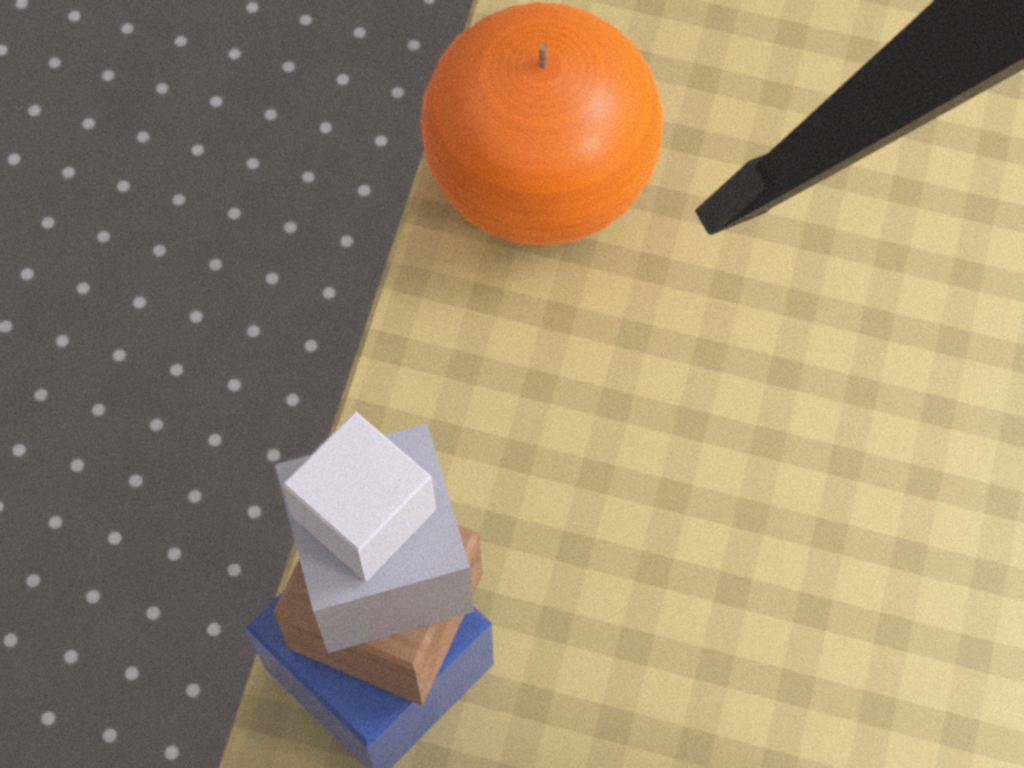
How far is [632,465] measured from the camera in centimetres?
61.2

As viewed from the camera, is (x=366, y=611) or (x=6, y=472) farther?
(x=6, y=472)

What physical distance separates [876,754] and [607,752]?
79mm

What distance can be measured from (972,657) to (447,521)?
0.199 metres

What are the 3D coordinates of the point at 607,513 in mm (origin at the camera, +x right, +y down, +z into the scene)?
(30, 40, 606)

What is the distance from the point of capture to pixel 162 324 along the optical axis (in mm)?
1522

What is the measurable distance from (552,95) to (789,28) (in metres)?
0.128

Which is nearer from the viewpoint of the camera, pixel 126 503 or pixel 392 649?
pixel 392 649

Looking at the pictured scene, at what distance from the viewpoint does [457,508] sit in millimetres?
607

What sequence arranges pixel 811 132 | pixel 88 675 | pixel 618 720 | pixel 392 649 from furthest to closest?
pixel 88 675, pixel 618 720, pixel 392 649, pixel 811 132

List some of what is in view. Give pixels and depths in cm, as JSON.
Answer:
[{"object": "cube", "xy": [360, 496], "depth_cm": 44.8}]

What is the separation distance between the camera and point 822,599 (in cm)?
59.5

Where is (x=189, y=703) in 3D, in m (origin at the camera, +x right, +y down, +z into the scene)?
(-0.232, 0.230, 1.407)

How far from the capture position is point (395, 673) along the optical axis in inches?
20.05

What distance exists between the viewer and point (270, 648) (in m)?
0.541

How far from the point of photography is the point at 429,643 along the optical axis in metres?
0.502

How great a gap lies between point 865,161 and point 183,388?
0.929 metres

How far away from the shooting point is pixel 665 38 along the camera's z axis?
67.2 cm
